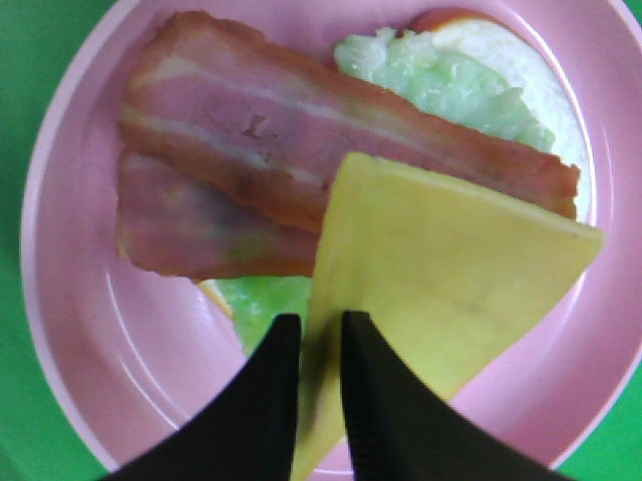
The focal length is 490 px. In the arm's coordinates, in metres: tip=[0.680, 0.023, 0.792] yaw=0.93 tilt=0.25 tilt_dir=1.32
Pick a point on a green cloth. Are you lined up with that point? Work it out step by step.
Green cloth: pixel (41, 448)
Where the gripper would land: (295, 297)
Offset right in the image ≈ -0.082 m
Offset up in the image ≈ -0.061 m
Image right, in the arm's axes = (cos(yaw), sin(yaw)) = (cos(0.93), sin(0.93)) = (0.598, 0.802)
Image up, in the arm's axes = (-sin(yaw), cos(yaw)) = (-0.802, 0.598)
Move = offset right × image right + offset up × image up = -0.082 × (0.598, 0.802) + (-0.061) × (-0.802, 0.598) = (0.000, -0.102) m
Goal = tip + move = (0.680, 0.023) + (0.000, -0.102) = (0.680, -0.079) m
Distance to move = √(0.000² + (-0.102)²) = 0.102 m
Lined up (within 0.02 m)? 0.102 ≥ 0.02, so no
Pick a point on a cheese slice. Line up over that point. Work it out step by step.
Cheese slice: pixel (455, 265)
Where the gripper would land: (295, 297)
Offset right in the image ≈ 0.041 m
Offset up in the image ≈ 0.015 m
Image right, in the arm's axes = (cos(yaw), sin(yaw)) = (cos(0.93), sin(0.93)) = (0.598, 0.802)
Image up, in the arm's axes = (-sin(yaw), cos(yaw)) = (-0.802, 0.598)
Move = offset right × image right + offset up × image up = 0.041 × (0.598, 0.802) + 0.015 × (-0.802, 0.598) = (0.012, 0.042) m
Goal = tip + move = (0.680, 0.023) + (0.012, 0.042) = (0.692, 0.065) m
Distance to move = √(0.012² + 0.042²) = 0.044 m
Lined up already (within 0.02 m)? 0.044 ≥ 0.02, so no
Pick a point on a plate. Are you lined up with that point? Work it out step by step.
Plate: pixel (134, 348)
Where the gripper would land: (295, 297)
Offset right in the image ≈ -0.047 m
Offset up in the image ≈ -0.020 m
Image right, in the arm's axes = (cos(yaw), sin(yaw)) = (cos(0.93), sin(0.93)) = (0.598, 0.802)
Image up, in the arm's axes = (-sin(yaw), cos(yaw)) = (-0.802, 0.598)
Move = offset right × image right + offset up × image up = -0.047 × (0.598, 0.802) + (-0.020) × (-0.802, 0.598) = (-0.012, -0.050) m
Goal = tip + move = (0.680, 0.023) + (-0.012, -0.050) = (0.668, -0.027) m
Distance to move = √((-0.012)² + (-0.050)²) = 0.051 m
Lined up (within 0.02 m)? 0.051 ≥ 0.02, so no
